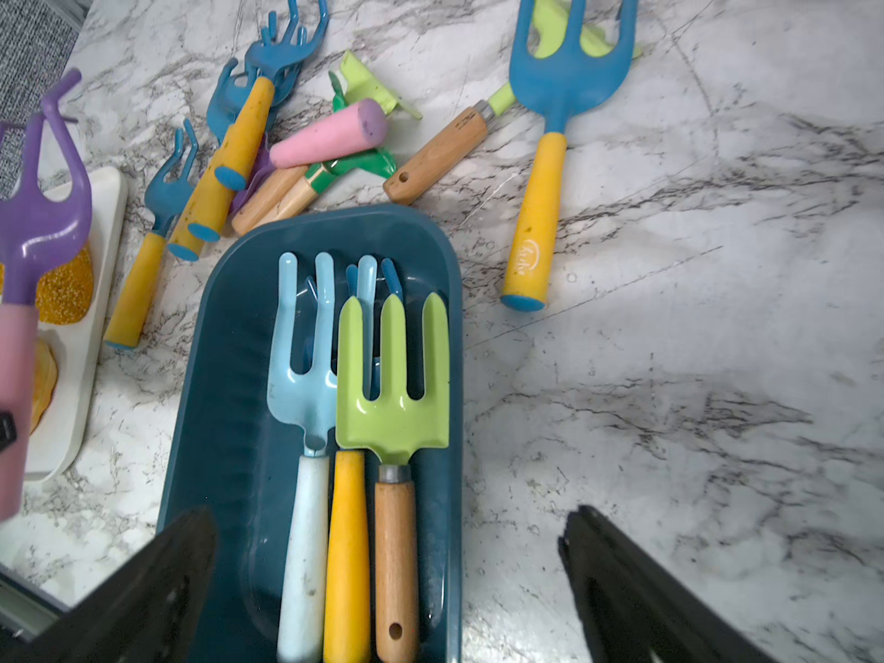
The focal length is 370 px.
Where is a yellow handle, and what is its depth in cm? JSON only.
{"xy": [525, 288], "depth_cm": 21.2}
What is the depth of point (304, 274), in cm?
25.0
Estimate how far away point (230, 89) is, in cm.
37.5
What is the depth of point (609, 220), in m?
0.230
